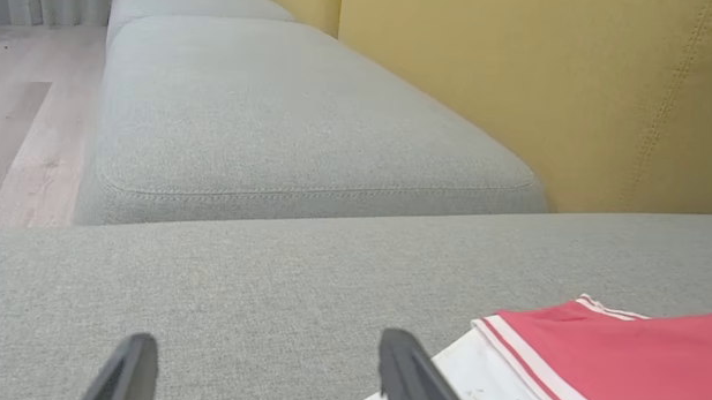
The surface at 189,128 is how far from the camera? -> 66.7 centimetres
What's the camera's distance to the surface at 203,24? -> 132.3 centimetres
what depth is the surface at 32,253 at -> 35.7 centimetres
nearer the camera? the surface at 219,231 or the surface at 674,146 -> The surface at 219,231
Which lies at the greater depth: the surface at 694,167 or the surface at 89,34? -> The surface at 89,34
